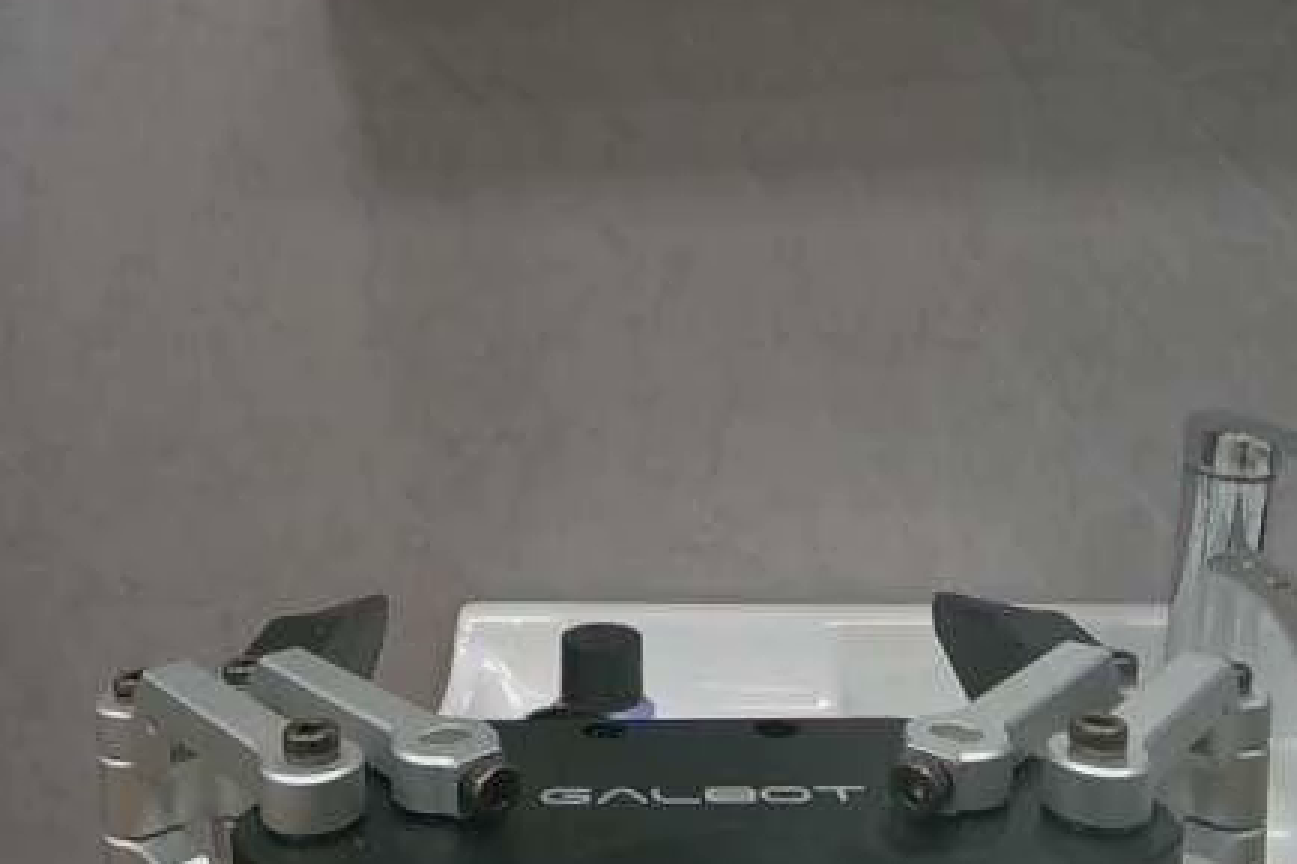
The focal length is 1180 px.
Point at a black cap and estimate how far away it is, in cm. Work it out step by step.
Location: (602, 659)
Edges: (563, 668), (641, 668)
Apparent size = 641 - 563 = 78 px
Physical size ≈ 3.2 cm
Depth = focal length * physical size / apparent size = 1180 * 3.2 / 78 = 48.4 cm
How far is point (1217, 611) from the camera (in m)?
0.579
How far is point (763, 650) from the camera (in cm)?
65.6
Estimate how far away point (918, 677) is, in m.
0.655
